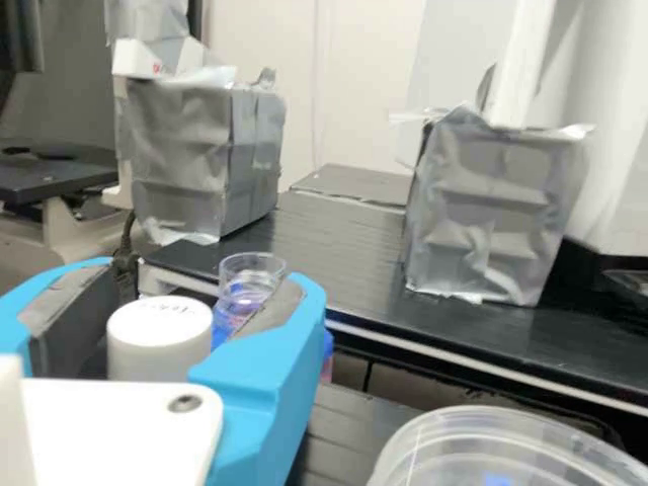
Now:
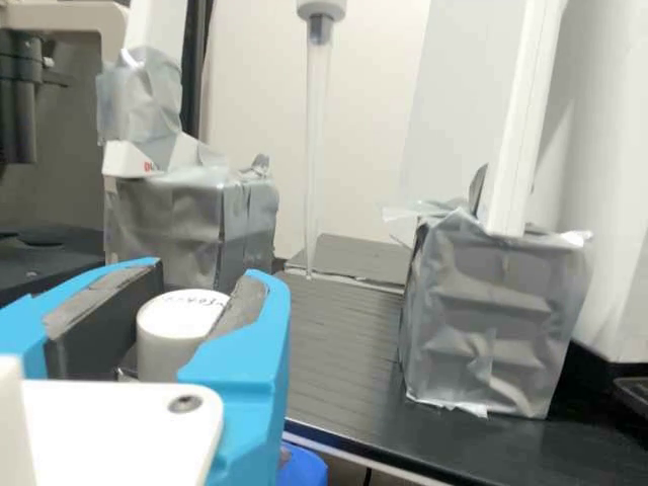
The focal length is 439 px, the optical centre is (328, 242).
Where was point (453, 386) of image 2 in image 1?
[450, 277]
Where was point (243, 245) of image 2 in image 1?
[252, 152]
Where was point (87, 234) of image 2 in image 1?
[97, 151]
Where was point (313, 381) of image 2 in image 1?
[320, 274]
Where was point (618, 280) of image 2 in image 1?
[614, 176]
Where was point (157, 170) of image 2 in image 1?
[165, 73]
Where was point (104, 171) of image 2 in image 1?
[114, 71]
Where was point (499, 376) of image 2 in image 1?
[494, 267]
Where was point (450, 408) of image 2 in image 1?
[446, 296]
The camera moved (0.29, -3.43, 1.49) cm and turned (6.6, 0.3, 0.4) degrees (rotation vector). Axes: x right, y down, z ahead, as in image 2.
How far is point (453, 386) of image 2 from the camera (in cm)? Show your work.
Same point in image 1: (450, 277)
Lens distortion: small
With the camera's turn undone = (450, 277) rotated by (-6.6, -0.3, -0.4) degrees = (450, 328)
Parallax in y = 328 - 386 = -58 px
Pixels from centre = 328 - 242 = 86 px
Depth = (focal length * move down - pixels from centre * move ahead) / parallax = (439 * (-3.43) - 86 * 1.49) / (-58) = (-1505.77 - 128.14) / (-58) = -1633.91 / (-58) = 28.2 cm
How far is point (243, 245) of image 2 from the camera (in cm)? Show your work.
Same point in image 1: (252, 152)
Lens distortion: small
With the camera's turn undone = (252, 152) rotated by (-6.6, -0.3, -0.4) degrees = (250, 204)
Parallax in y = 204 - 245 = -41 px
Pixels from centre = 204 - 242 = -38 px
Depth = (focal length * move down - pixels from centre * move ahead) / parallax = (439 * (-3.43) - (-38) * 1.49) / (-41) = (-1505.77 - (-56.62)) / (-41) = -1449.15 / (-41) = 35.3 cm
